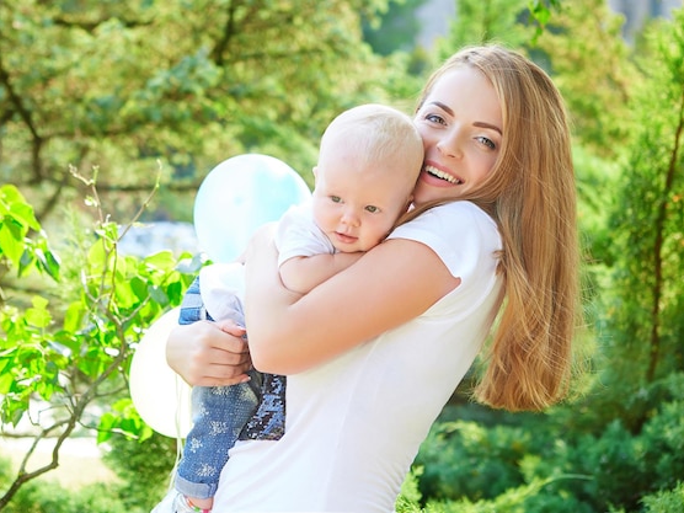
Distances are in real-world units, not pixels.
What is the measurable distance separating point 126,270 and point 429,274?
4.35 ft

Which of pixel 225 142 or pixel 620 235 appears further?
pixel 225 142

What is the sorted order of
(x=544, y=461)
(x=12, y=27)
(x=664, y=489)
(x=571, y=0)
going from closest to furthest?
1. (x=664, y=489)
2. (x=544, y=461)
3. (x=12, y=27)
4. (x=571, y=0)

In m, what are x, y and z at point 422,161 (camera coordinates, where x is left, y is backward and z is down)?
(-0.13, -1.64, -0.15)

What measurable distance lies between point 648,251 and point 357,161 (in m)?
2.45

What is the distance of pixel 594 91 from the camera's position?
282 inches

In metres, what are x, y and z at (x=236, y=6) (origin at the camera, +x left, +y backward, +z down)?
(0.65, -6.32, -1.55)

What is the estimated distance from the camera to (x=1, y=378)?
2.49 meters

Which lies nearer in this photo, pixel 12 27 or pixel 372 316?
pixel 372 316

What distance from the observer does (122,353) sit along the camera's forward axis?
2.51 meters

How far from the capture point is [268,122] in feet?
20.2

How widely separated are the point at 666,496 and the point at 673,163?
1.63 m

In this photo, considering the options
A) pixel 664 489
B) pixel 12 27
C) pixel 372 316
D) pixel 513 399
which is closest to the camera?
pixel 372 316

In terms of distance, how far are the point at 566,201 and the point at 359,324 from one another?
0.44m

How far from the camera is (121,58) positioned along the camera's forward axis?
6183 mm

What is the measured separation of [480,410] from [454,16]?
245 centimetres

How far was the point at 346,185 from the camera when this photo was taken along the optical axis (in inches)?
61.1

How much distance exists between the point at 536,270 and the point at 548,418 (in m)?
2.60

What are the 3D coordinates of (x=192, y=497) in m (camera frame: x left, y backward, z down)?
(0.24, -1.66, 0.40)

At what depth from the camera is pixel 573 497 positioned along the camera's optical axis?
128 inches

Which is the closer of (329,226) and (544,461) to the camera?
(329,226)

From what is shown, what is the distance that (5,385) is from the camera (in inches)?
98.2

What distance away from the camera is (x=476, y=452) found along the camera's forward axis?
151 inches
